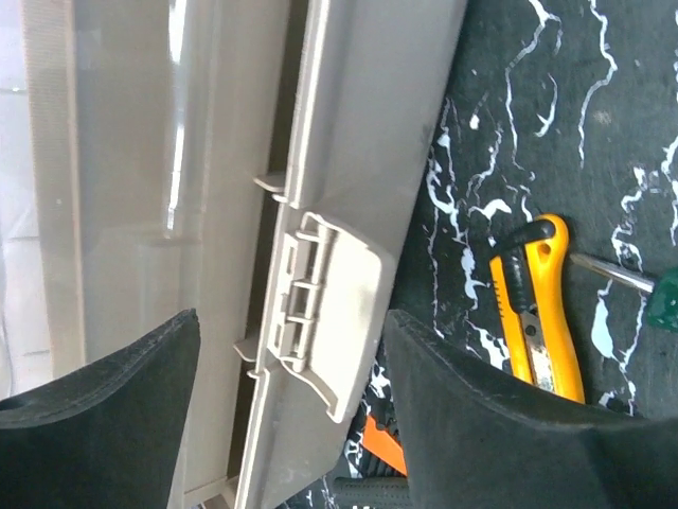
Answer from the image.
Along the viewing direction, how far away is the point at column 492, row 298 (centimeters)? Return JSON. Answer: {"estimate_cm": 26.1}
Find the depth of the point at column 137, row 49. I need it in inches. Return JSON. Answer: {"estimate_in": 7.3}
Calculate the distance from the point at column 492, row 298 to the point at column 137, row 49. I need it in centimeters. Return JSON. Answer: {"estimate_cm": 21.4}
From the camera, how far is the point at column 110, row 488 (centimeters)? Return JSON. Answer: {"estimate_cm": 7.5}
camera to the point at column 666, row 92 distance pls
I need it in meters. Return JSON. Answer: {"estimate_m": 0.192}
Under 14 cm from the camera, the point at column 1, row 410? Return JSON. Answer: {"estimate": true}
